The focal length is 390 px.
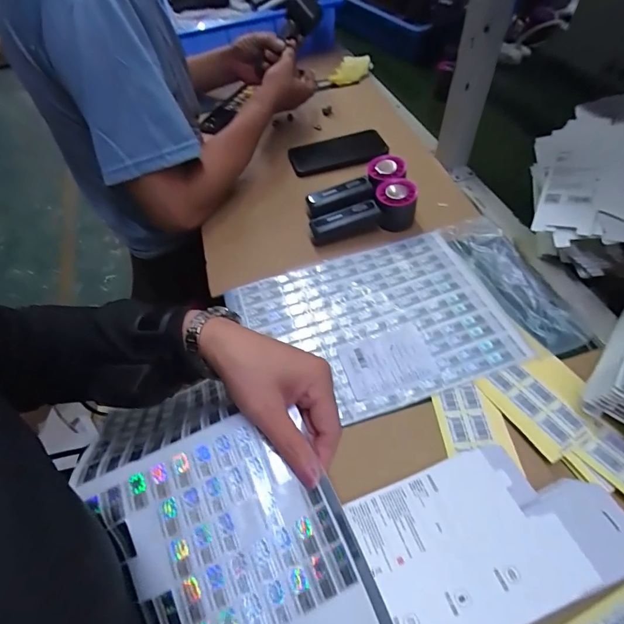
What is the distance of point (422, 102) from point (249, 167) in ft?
1.423

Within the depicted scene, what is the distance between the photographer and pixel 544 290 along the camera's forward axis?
0.487 metres

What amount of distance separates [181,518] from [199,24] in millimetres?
1170

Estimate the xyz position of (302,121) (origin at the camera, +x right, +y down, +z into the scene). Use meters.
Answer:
(-0.019, -0.384, 0.776)

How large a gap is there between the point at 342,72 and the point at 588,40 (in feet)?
1.716

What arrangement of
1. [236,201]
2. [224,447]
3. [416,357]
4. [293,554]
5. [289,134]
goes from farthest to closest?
[289,134]
[236,201]
[416,357]
[224,447]
[293,554]

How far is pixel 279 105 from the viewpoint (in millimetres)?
683

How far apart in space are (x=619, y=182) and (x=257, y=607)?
570 mm

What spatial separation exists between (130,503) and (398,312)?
0.344m

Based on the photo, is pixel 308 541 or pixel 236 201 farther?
pixel 236 201

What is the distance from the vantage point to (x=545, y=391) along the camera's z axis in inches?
15.90

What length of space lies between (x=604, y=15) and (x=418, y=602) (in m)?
1.093

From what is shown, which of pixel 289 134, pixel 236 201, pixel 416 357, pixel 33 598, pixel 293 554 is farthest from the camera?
pixel 289 134

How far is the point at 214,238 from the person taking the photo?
1.946ft

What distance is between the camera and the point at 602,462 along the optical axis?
14.21 inches

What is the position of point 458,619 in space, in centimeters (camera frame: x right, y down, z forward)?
(10.6, 22.2, 27.9)

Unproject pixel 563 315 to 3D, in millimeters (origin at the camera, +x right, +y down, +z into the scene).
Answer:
(303, 5, 464)

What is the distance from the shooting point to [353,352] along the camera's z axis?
45.5 cm

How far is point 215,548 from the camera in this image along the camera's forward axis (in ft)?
0.859

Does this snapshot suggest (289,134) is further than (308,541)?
Yes

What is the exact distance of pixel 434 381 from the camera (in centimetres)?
42.6

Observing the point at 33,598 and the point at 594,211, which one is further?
the point at 594,211

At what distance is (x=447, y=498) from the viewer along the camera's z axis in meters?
0.335
